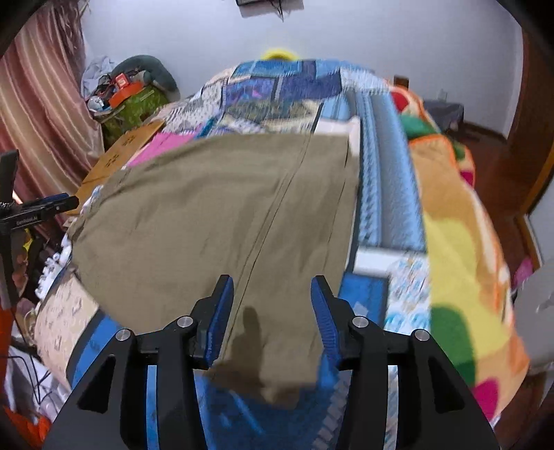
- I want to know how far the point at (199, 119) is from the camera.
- Roughly 586 mm from the viewpoint.
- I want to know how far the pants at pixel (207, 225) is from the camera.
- Roughly 199 mm from the viewpoint.
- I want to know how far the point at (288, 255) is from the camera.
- Roughly 193 mm from the viewpoint.
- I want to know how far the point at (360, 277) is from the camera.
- Roughly 186 mm from the viewpoint.
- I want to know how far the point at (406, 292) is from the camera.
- Roughly 164 mm from the viewpoint.
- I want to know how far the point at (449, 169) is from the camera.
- Roughly 247 mm from the viewpoint.
